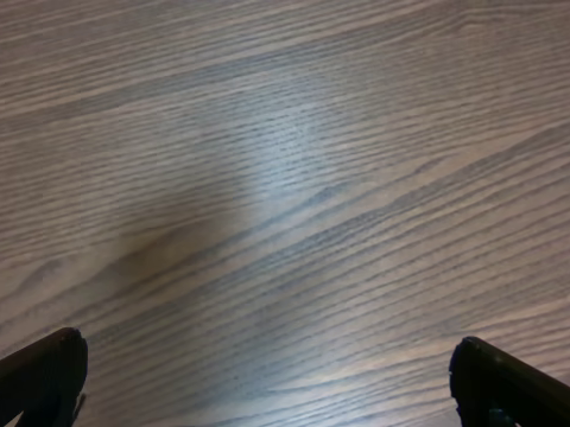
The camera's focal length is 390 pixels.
How far does point (470, 62) lie from the point of view of this shot? Use centimeters. Roughly is fine.
=> 26
Based on this photo, what's the distance between point (392, 407) and point (347, 293)? Use centimeters. Roughly is fine.
=> 9
Give me the range from the camera to point (253, 410). Use centimeters. Roughly is fine.
=> 25
Tell me the distance between the camera and point (352, 160). Use centimeters. Roughly is fine.
=> 26
Determine whether point (347, 293) is positioned at a distance of less than 60 cm from the camera. (Y/N)
=> Y
